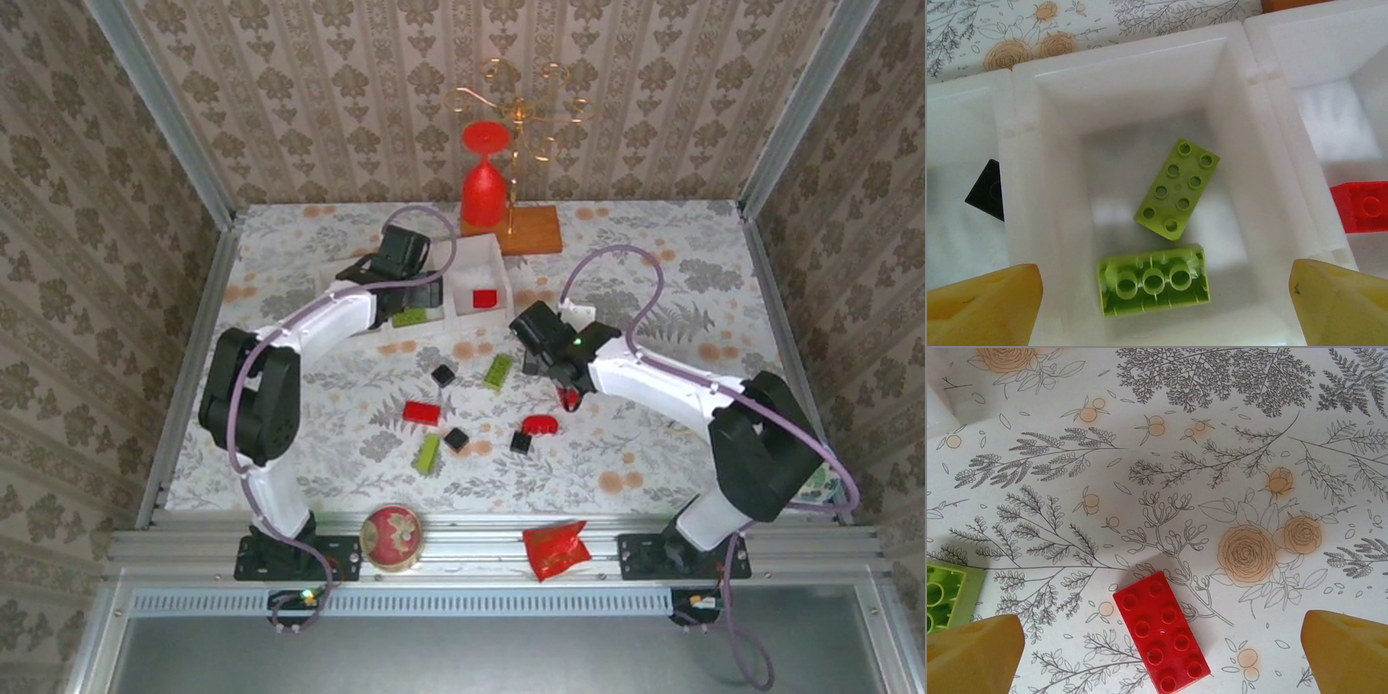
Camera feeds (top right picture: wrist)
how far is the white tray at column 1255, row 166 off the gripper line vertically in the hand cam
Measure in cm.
1.2cm up
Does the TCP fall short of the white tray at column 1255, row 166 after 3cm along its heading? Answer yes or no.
Yes
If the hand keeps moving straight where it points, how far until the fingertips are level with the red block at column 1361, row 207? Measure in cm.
8.1cm
